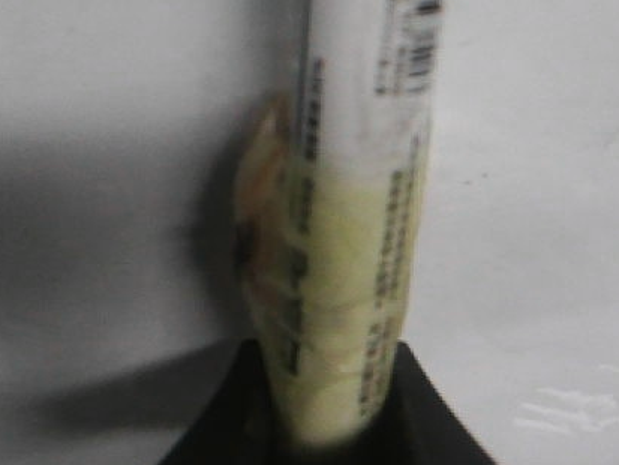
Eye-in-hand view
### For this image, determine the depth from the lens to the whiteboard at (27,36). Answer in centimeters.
The depth is 9.5 cm.

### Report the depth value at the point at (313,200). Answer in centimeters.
That's 7.8 cm.

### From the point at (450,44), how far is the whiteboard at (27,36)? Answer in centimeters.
Close to 5.6 cm.

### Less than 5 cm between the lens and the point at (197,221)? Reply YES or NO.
NO.

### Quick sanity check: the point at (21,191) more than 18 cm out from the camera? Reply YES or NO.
NO.

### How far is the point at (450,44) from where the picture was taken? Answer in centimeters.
The point at (450,44) sits about 10.1 cm away.

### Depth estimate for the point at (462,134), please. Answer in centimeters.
Around 10.8 cm.

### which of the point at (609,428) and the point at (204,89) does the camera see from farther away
The point at (609,428) is further.

